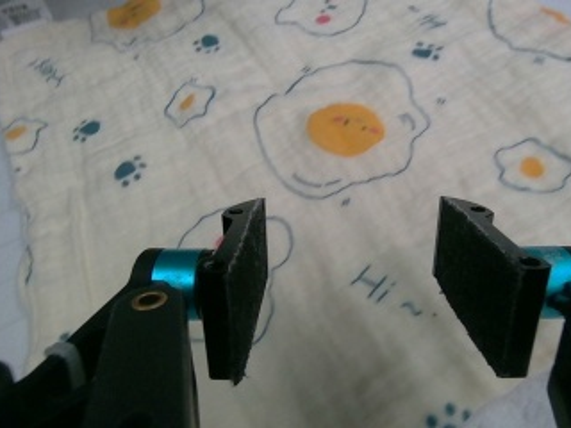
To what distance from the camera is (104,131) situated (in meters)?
0.209

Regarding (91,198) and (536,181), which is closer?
(536,181)

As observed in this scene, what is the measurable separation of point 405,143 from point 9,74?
248 mm

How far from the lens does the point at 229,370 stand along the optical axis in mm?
73

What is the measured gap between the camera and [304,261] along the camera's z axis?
0.483 ft

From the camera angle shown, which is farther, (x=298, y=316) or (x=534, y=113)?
(x=534, y=113)

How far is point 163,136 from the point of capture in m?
0.198

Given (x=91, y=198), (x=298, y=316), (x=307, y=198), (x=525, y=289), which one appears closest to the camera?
(x=525, y=289)

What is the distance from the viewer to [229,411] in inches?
4.92

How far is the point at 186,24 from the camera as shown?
24.9cm

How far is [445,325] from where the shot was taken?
0.125 m

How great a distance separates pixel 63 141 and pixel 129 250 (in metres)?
0.086

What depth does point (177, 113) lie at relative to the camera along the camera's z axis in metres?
0.205

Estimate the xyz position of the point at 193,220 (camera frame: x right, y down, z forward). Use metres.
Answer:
(-0.039, 0.003, 0.167)

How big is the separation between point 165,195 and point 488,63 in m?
0.167

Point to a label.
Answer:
(22, 9)

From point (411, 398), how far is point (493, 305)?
6.1 centimetres

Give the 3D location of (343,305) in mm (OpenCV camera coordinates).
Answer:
(21, 32, 136)

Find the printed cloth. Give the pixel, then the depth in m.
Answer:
[336,134], 0.178 m
